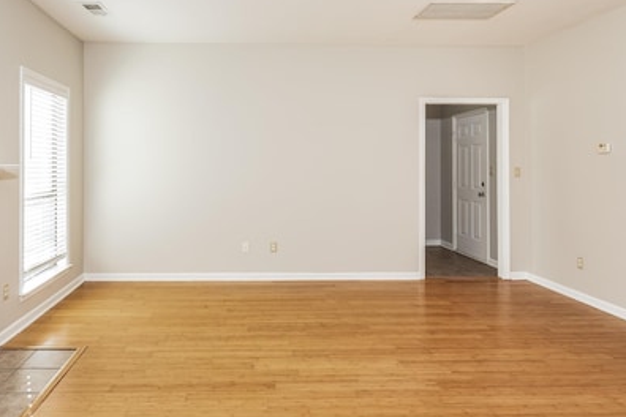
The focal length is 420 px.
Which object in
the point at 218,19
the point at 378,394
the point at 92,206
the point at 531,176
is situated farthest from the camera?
the point at 531,176

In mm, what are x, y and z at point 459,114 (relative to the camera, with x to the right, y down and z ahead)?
(2123, -1453, 6611)

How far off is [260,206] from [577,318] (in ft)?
10.2

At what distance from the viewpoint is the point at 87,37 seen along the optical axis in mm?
4031

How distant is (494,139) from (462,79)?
3.42 feet

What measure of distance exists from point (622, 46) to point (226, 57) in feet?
12.1

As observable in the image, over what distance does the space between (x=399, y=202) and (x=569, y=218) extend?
1.64 meters

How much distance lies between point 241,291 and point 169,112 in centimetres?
212

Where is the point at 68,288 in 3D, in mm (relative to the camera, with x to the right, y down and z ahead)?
(-2546, 824, 4115)

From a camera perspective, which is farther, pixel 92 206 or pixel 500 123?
pixel 500 123

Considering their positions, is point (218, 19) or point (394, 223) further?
point (394, 223)

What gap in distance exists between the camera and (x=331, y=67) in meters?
4.79

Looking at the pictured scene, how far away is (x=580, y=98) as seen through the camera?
177 inches

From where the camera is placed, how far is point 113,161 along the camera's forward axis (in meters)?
4.42

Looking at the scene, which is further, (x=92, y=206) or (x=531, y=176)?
(x=531, y=176)

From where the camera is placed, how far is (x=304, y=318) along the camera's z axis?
3.83 meters

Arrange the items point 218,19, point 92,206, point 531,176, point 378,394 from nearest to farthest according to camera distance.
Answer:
point 378,394, point 218,19, point 92,206, point 531,176

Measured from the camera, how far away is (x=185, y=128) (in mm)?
4543

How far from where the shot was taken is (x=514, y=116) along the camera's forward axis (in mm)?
5241

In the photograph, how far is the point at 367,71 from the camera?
4.88 m

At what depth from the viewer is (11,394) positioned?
2347mm

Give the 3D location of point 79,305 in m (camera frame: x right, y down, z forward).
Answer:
(-2.23, 0.92, 3.80)

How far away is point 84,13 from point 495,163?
5104 mm
